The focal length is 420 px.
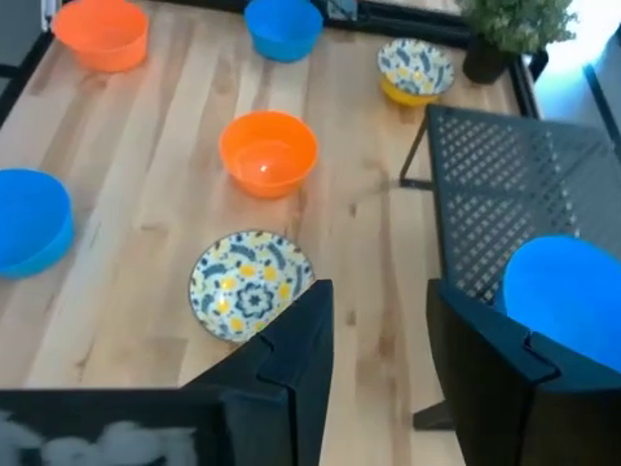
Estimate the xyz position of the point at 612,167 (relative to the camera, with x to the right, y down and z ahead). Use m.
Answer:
(0.332, -0.072, 0.430)

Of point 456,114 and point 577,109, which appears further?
point 577,109

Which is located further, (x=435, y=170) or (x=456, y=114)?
(x=456, y=114)

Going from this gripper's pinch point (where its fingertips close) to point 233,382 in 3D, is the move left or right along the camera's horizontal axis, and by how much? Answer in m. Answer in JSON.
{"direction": "left", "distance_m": 0.031}

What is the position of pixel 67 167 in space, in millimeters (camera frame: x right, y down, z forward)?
(-291, -79, 535)

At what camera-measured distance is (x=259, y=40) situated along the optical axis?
2.092 ft

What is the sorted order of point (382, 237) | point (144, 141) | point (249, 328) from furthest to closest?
point (144, 141) > point (382, 237) > point (249, 328)

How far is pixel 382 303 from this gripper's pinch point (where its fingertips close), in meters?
0.38

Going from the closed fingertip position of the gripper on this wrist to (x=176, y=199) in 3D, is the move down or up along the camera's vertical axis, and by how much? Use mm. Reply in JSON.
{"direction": "up", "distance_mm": 58}

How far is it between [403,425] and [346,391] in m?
0.07

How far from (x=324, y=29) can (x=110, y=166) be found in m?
0.42

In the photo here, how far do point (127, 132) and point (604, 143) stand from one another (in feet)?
1.92

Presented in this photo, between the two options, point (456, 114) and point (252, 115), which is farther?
point (252, 115)

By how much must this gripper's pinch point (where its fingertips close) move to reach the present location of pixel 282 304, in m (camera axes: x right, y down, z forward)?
(-0.049, 0.059, 0.349)

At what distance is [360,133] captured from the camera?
0.60 m

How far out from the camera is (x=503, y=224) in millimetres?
382

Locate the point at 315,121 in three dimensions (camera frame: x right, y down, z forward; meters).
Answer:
(0.008, -0.162, 0.611)

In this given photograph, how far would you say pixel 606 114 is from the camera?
2062 mm

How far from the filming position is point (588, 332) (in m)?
0.31

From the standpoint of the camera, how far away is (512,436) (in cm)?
6.1

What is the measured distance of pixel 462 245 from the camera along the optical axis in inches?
14.47

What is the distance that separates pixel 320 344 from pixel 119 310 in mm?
428

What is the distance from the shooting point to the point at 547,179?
16.32 inches

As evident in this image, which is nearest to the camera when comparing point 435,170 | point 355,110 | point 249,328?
point 435,170

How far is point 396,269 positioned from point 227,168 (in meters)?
0.23

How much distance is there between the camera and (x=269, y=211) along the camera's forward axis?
52.8 cm

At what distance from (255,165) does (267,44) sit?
0.21m
